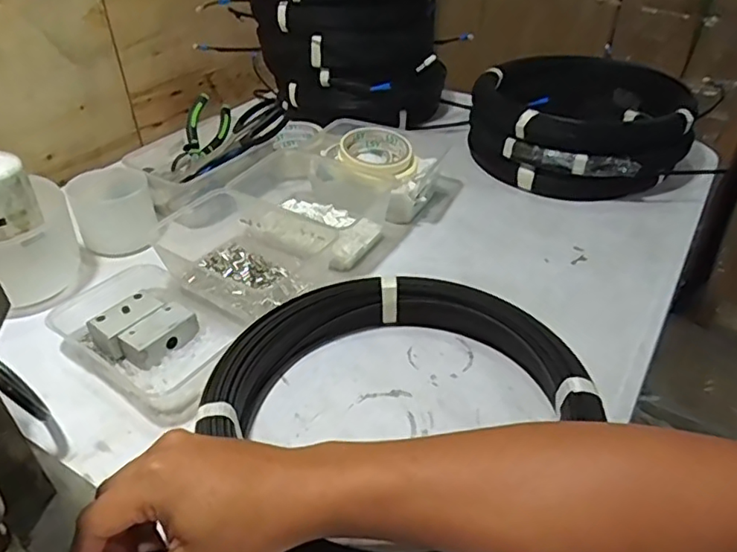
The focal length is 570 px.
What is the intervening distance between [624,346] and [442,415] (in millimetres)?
184

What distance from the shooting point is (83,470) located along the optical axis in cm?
43.5

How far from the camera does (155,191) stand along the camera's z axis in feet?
2.251

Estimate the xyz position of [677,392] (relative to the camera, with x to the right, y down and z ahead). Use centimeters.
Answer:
(75.0, 28.2, 138.0)

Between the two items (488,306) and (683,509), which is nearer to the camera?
(683,509)

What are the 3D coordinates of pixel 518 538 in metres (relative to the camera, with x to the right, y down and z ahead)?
(0.076, 0.133, 0.289)

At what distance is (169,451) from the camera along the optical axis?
12.14 inches

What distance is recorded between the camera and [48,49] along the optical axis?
2.710ft

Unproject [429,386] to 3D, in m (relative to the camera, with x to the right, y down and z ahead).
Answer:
(0.053, 0.096, 0.495)

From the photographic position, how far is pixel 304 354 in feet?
1.744

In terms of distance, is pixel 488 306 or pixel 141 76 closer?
pixel 488 306

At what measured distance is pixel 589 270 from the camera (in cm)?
61.8

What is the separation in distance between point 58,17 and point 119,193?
0.361 m

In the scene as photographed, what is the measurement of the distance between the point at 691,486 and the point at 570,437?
6.2 centimetres

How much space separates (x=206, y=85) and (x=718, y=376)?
1.360 metres

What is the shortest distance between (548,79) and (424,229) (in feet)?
1.297

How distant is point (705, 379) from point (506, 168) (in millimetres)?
1005

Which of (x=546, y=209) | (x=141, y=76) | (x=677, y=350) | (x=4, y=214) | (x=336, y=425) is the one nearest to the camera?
(x=336, y=425)

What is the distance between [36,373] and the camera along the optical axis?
514 millimetres

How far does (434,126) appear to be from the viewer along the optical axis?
3.029ft

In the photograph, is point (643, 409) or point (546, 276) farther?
point (643, 409)

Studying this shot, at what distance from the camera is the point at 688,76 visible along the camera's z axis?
1440mm

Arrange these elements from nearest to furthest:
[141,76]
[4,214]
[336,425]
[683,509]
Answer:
1. [683,509]
2. [336,425]
3. [4,214]
4. [141,76]
